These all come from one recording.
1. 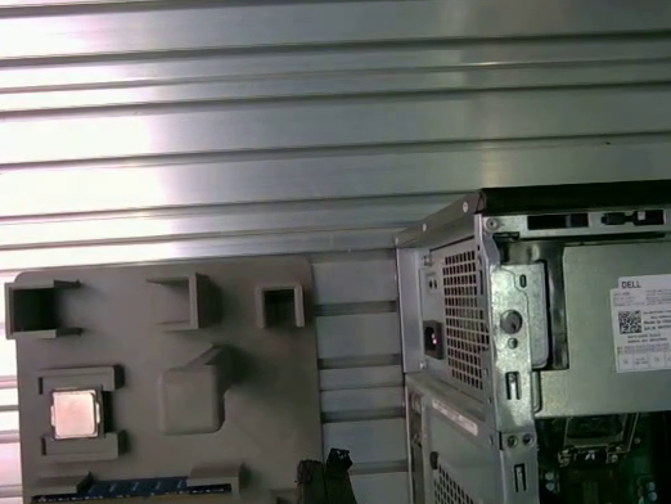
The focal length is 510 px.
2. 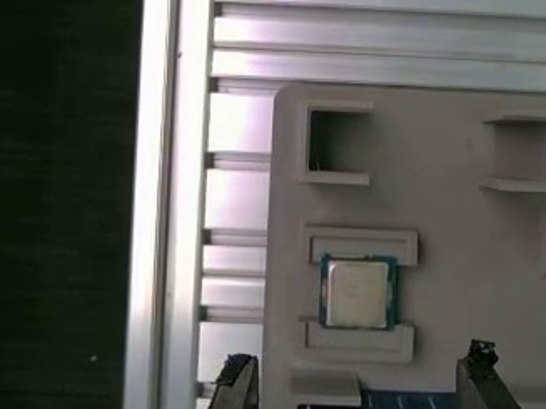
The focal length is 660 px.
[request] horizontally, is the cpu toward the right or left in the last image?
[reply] right
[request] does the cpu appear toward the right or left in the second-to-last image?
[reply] left
